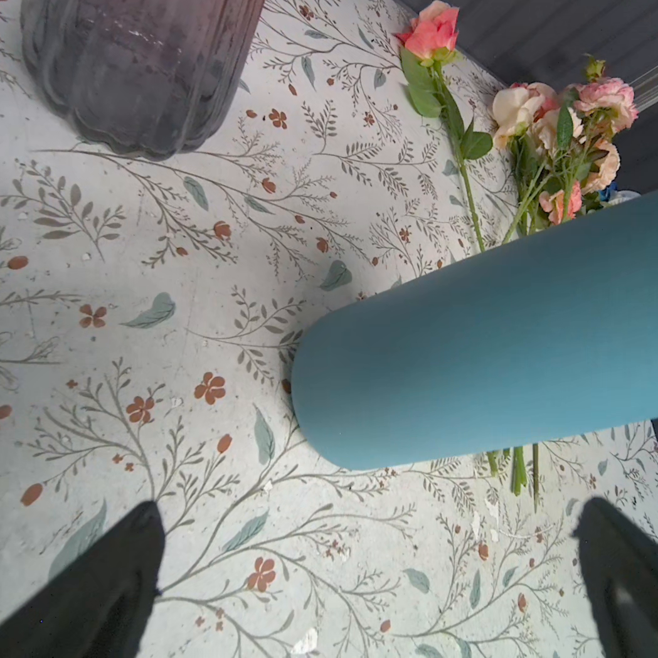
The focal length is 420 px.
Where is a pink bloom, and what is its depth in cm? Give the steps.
Pixel: (435, 29)
Edge pixels: (413, 52), (457, 13)
Apparent size = sqrt((457 - 413)**2 + (52 - 13)**2) = 59 px
True size ~ 6.3 cm
Depth = focal length * true size / apparent size = 420 * 6.3 / 59 = 44.8 cm
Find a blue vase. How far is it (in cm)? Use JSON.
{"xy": [564, 335], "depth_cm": 14.4}
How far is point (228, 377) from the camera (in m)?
0.242
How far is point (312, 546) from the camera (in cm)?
24.3
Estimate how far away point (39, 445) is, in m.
0.181
